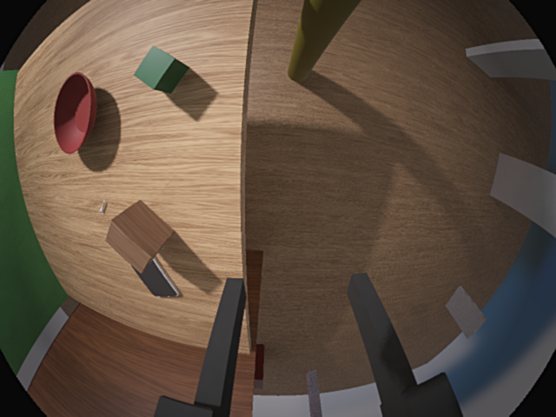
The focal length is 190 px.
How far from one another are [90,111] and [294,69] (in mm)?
643

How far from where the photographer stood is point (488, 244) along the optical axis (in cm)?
116.4

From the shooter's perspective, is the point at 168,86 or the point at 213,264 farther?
the point at 213,264

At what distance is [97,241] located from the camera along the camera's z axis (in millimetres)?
279

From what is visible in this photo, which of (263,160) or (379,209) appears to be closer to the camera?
(263,160)

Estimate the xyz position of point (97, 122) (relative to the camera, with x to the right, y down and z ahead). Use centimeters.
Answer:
(-28.6, -13.6, 18.9)

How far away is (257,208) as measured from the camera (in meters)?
0.962

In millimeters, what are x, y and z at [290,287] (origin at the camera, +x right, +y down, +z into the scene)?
(82, 521, 1193)

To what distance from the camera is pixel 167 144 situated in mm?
214

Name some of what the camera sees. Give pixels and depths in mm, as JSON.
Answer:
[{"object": "block", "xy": [161, 70], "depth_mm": 142}, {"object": "phone", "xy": [157, 281], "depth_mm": 302}, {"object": "bowl", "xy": [82, 116], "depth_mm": 176}]

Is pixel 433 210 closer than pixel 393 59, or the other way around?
pixel 393 59

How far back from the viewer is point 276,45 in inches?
25.38

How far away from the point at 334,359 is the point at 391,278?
56.54 inches

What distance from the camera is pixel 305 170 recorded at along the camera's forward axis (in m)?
0.887

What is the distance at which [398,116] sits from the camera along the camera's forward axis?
2.518 feet

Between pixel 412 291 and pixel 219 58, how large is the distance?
1.902 metres

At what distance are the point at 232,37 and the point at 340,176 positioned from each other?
0.819 meters

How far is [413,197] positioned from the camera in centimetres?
94.5
